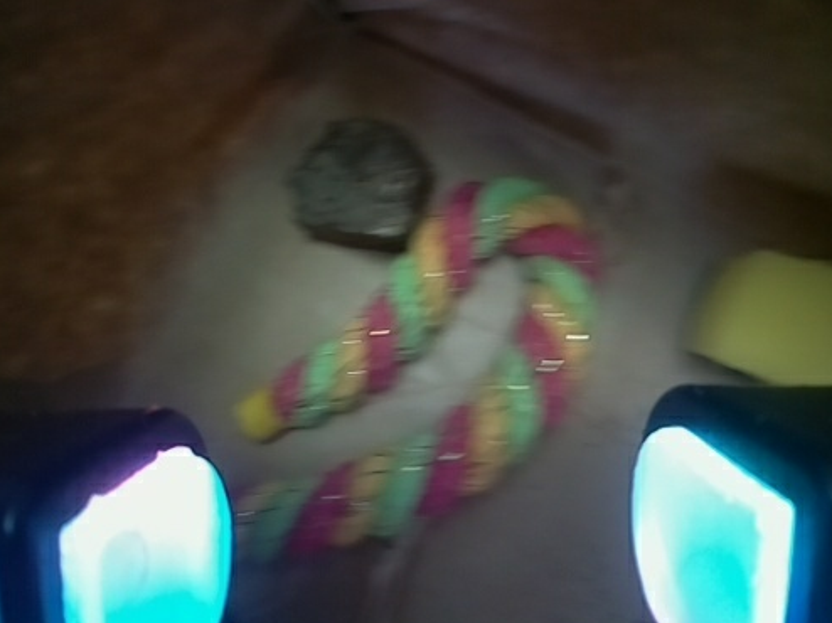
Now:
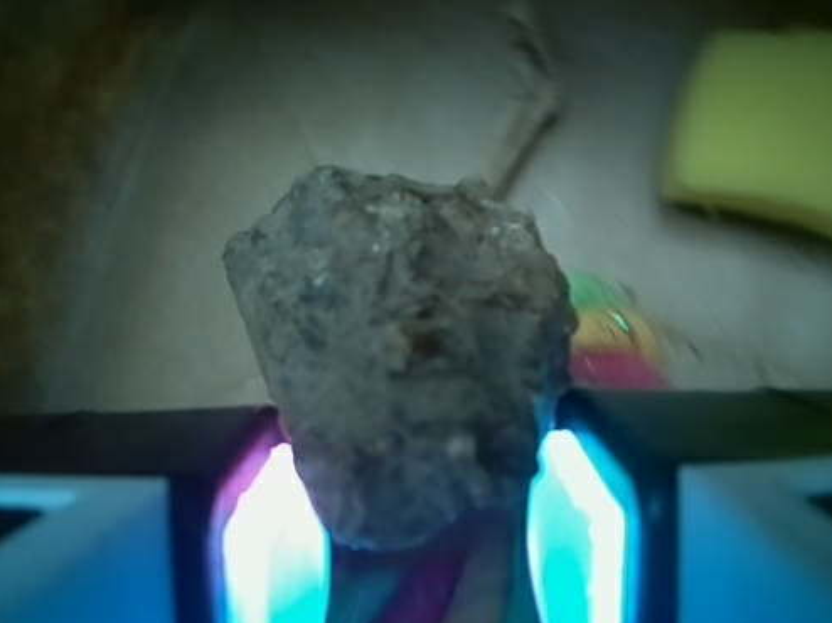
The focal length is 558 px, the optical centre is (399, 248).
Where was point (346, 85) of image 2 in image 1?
[444, 184]
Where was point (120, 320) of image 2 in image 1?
[210, 339]
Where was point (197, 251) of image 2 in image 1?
[290, 295]
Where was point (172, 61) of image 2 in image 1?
[293, 121]
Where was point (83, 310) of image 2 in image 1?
[177, 322]
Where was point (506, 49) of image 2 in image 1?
[584, 189]
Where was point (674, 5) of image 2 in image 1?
[728, 190]
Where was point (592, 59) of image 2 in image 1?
[652, 215]
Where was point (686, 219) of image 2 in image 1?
[698, 364]
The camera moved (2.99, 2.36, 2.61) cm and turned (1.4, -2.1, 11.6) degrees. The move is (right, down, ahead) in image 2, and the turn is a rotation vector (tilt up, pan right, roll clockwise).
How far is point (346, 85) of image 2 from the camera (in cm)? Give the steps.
In image 1: (444, 184)
Lens distortion: small
With the camera's turn undone = (444, 184) rotated by (-1.4, 2.1, -11.6) degrees = (452, 188)
Disparity in x = 452 − 346 = 106 px
Pixels from centre = 452 − 399 = 53 px
Depth = (focal length × move right − pixels from centre × move ahead) ÷ disparity = (558 × 2.99 − 53 × 2.61) ÷ 106 = (1668.42 − 138.33) ÷ 106 = 1530.09 ÷ 106 = 14.4 cm
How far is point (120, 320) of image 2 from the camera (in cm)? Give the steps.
In image 1: (210, 339)
Lens distortion: small
With the camera's turn undone = (210, 339) rotated by (-1.4, 2.1, -11.6) degrees = (255, 386)
Disparity in x = 255 − 120 = 135 px
Pixels from centre = 255 − 399 = -144 px
Depth = (focal length × move right − pixels from centre × move ahead) ÷ disparity = (558 × 2.99 − (-144) × 2.61) ÷ 135 = (1668.42 − (-375.84)) ÷ 135 = 2044.26 ÷ 135 = 15.1 cm
